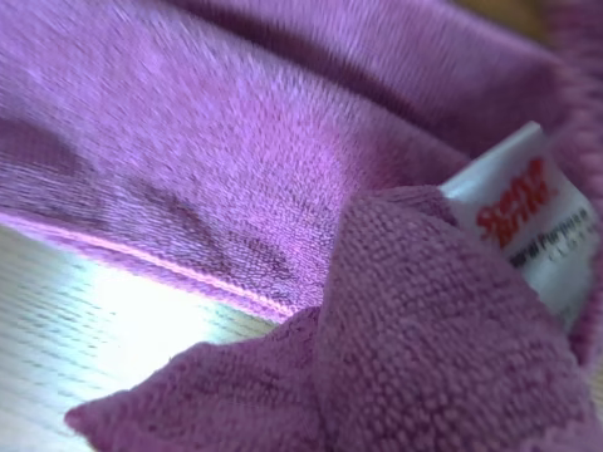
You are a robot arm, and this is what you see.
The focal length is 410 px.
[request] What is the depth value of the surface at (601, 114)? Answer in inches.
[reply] 5.2 inches
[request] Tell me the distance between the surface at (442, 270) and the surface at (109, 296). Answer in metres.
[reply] 0.140 metres
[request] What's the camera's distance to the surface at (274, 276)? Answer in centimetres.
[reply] 15.6 centimetres
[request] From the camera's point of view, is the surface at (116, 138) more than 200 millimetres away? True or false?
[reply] false
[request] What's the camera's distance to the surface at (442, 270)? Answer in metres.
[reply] 0.069 metres
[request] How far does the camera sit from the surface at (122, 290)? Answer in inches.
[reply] 6.5 inches
